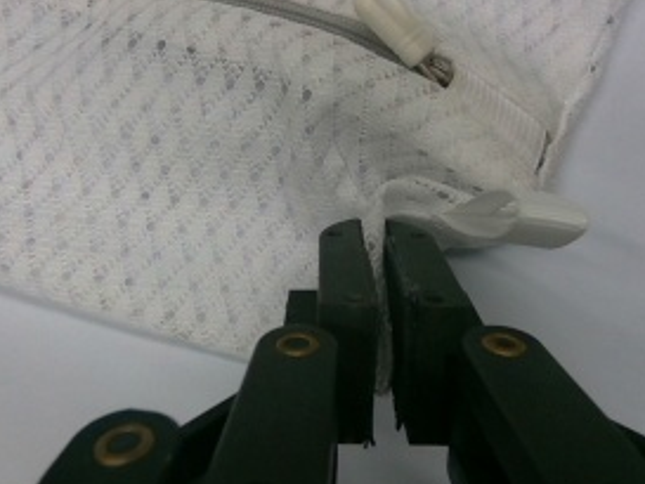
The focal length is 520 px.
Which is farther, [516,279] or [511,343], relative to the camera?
[516,279]

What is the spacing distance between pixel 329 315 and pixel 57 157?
9.1 centimetres

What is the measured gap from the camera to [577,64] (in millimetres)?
135

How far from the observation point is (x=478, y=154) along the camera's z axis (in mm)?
122

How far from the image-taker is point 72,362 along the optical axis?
14.6 cm

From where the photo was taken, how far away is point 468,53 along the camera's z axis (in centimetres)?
13.2

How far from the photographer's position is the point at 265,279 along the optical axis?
11.9 cm

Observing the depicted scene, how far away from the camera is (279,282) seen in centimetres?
11.9

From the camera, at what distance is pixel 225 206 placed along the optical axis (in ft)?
0.398

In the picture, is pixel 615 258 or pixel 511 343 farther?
pixel 615 258

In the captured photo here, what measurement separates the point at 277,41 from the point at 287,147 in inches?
1.06

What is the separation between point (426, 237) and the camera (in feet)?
0.310

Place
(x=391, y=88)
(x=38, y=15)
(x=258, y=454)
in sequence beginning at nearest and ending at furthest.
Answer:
(x=258, y=454), (x=391, y=88), (x=38, y=15)

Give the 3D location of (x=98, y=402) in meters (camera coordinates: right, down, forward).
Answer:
(-0.062, 0.045, 0.144)

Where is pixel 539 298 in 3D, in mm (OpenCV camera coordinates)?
(61, 16, 144)

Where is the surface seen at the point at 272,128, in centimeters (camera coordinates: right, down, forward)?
(-1.2, -2.8, 12.6)

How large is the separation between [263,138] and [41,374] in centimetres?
9.3

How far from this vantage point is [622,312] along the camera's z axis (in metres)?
0.142

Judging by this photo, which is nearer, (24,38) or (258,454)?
(258,454)

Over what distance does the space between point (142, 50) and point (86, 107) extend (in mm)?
21

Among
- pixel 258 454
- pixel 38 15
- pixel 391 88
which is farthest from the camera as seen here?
pixel 38 15

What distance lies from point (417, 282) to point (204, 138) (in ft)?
0.222

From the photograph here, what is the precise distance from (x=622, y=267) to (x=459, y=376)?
0.100 metres
